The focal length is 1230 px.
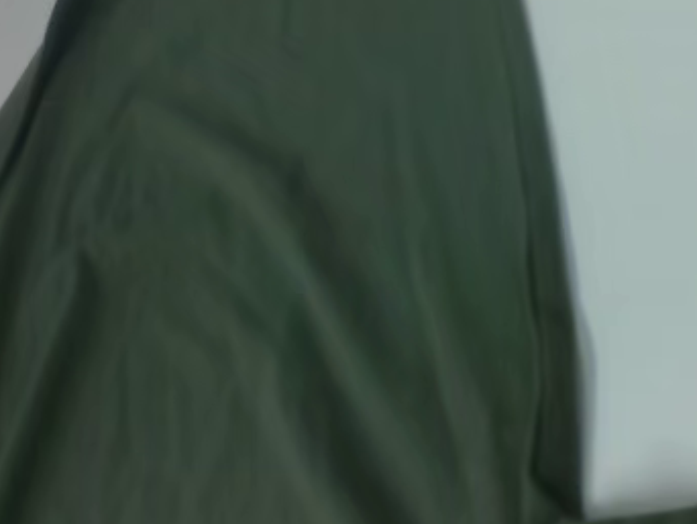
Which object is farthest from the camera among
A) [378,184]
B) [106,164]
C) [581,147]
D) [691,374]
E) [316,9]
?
[106,164]

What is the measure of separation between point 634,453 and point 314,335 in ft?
0.515

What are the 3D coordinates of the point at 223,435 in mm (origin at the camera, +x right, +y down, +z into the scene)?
(-49, 68, 489)

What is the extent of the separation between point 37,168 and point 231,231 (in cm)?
20.7

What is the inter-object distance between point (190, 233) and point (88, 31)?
190 mm

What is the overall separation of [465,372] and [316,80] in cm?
16.6

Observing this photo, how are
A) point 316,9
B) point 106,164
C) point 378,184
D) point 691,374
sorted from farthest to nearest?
1. point 106,164
2. point 316,9
3. point 378,184
4. point 691,374

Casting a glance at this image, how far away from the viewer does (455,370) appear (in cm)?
39.3

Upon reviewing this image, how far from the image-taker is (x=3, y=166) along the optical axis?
2.371 feet

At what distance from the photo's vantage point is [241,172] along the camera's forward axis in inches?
20.89

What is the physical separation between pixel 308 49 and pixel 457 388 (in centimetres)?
18.5

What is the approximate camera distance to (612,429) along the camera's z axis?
339mm

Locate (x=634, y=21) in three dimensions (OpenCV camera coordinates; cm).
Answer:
(8.7, -7.4, 37.3)

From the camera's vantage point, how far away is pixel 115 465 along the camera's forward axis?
54.8 centimetres

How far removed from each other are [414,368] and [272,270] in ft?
0.342

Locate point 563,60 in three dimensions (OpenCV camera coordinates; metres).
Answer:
(0.069, -0.065, 0.393)

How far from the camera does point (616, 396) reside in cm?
34.1

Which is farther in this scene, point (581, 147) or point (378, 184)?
point (378, 184)

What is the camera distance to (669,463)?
321 millimetres

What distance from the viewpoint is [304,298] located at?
469 mm

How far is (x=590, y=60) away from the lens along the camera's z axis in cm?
38.4

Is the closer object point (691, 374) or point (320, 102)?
point (691, 374)

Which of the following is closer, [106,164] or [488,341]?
[488,341]
